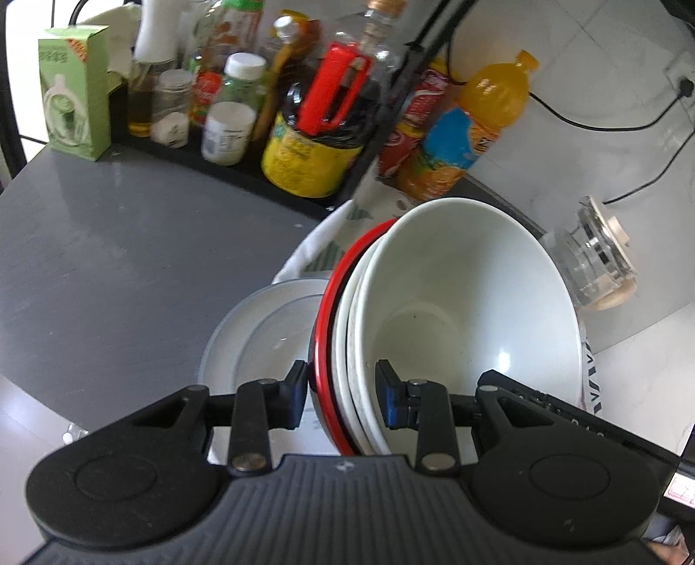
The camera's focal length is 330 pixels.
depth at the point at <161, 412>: 3.1 inches.
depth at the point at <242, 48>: 10.6 inches.
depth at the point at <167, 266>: 11.2 inches.
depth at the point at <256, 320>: 9.8 inches.
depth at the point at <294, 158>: 12.5 inches.
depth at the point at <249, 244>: 13.2 inches.
